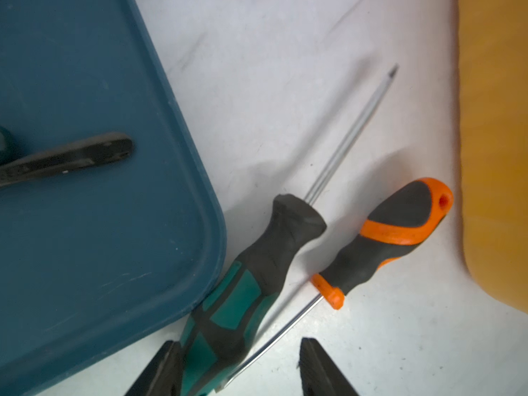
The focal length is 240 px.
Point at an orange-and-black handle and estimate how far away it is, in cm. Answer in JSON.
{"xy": [408, 216], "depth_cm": 11.2}
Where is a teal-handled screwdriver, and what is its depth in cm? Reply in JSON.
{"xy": [223, 322], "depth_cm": 9.4}
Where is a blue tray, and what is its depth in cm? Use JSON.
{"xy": [32, 275], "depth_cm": 10.2}
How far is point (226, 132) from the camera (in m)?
0.11
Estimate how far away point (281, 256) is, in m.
0.10
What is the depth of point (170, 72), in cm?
10.3
